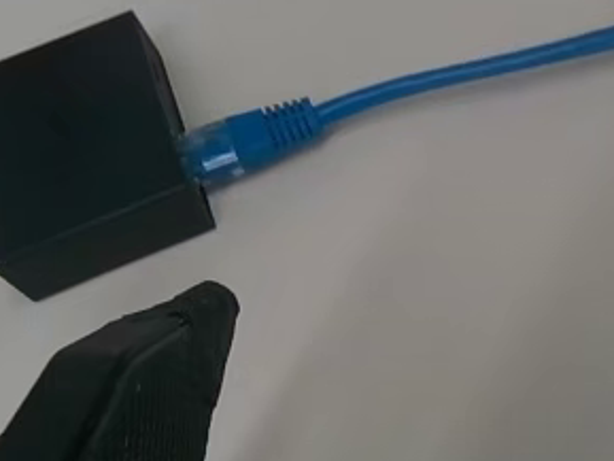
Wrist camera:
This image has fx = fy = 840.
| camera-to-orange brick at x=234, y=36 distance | no orange brick visible |
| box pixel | x=88, y=151 |
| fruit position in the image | fruit not found |
